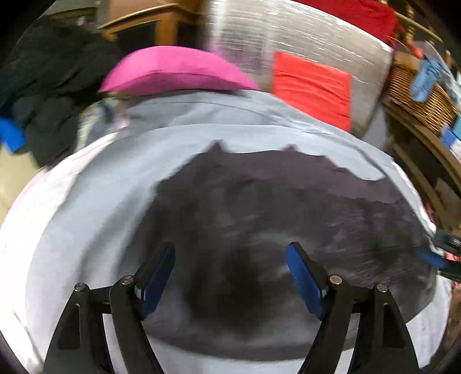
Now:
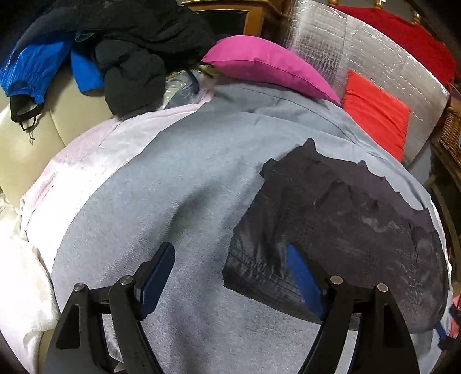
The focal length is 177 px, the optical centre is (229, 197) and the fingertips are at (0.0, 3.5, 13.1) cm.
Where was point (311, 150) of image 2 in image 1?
[217, 153]
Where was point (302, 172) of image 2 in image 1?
[195, 184]
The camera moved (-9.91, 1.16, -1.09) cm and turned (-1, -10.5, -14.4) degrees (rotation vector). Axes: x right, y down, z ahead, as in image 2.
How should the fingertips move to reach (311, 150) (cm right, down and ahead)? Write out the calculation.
In image 1: (217, 153)
Lens distortion: too large to triangulate
Estimated depth: about 29.5 cm
Right of the camera: about 15.1 cm
Down from the camera: about -8.7 cm
Offset = (right, down, depth) - fingertips = (15.1, -8.7, 29.5) - (0.0, 3.5, 13.1) = (15.1, -12.2, 16.4) cm
Is that point where the fingertips would close? no
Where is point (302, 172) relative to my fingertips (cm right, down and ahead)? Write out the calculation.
In image 1: (195, 184)
Lens distortion: too large to triangulate
Estimated depth: about 22.2 cm
Right of the camera: about 9.8 cm
Down from the camera: about -3.3 cm
Offset = (right, down, depth) - fingertips = (9.8, -3.3, 22.2) - (0.0, 3.5, 13.1) = (9.8, -6.8, 9.1) cm
Is that point where the fingertips would close? no
